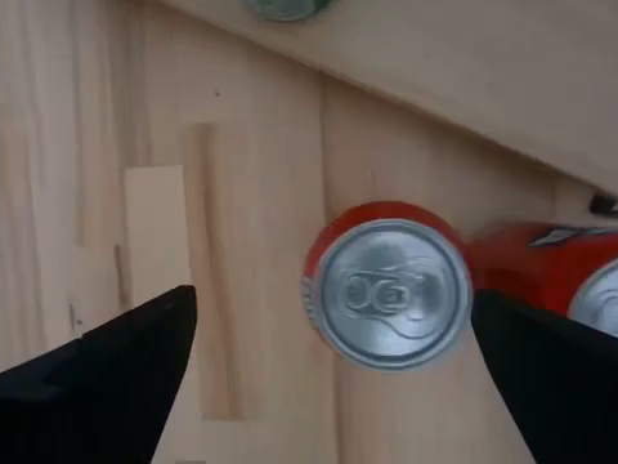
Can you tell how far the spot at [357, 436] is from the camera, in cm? 26.1 centimeters
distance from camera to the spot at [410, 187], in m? 0.255 meters
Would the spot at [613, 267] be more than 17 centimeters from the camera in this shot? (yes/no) no
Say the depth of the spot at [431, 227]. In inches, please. 5.6 inches
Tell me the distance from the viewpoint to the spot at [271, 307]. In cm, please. 26.7 centimeters
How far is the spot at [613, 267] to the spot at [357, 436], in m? 0.188 meters
